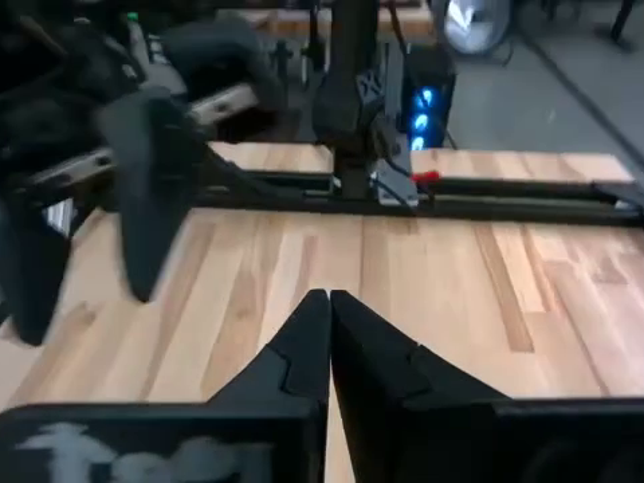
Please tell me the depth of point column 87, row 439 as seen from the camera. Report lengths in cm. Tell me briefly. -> 3.4cm, roughly.
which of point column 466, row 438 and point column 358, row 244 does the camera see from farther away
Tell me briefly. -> The farther one is point column 358, row 244.
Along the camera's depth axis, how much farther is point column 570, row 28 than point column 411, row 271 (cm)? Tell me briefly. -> 358.5cm farther.
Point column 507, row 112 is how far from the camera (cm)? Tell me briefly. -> About 280.1cm.
